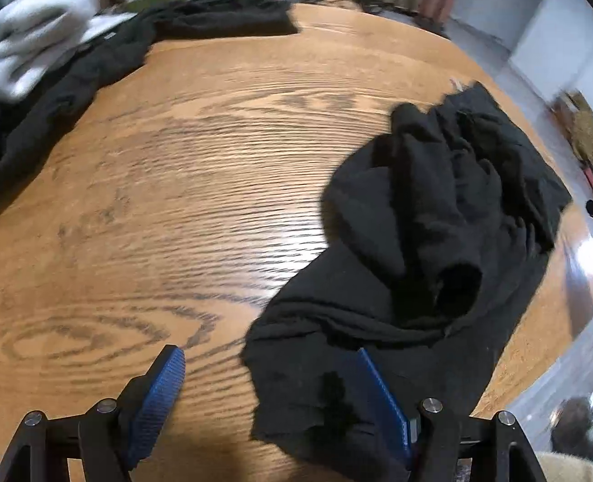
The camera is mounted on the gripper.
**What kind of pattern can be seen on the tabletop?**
It has a wood grain pattern of dark, wavy lines.

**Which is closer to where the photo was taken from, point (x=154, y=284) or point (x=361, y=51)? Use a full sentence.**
Of point (x=154, y=284) and point (x=361, y=51), the one in front from the camera's view is point (x=154, y=284).

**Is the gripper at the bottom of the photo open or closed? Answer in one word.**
Open

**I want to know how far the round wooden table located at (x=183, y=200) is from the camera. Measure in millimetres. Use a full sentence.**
Along the camera's viewing axis, the round wooden table located at (x=183, y=200) is 194 millimeters out.

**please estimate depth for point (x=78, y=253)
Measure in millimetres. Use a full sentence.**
The range from the camera to point (x=78, y=253) is 164 millimeters.

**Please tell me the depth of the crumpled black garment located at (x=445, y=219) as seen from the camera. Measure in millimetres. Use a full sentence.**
Seen from the camera, the crumpled black garment located at (x=445, y=219) lies at a depth of 150 millimeters.

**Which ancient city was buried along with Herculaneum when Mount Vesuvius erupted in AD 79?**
Pompeii was buried in that eruption.

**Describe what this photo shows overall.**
A wooden table with a curved edge has a dark piece of cloth lying on its right side, with more dark and pale fabric at the upper left. Two black gripper fingers with blue pads reach in from the bottom. Parts of the floor and some blurry items can be seen beyond the table.

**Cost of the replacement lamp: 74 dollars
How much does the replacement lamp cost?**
The replacement lamp costs 74 dollars.

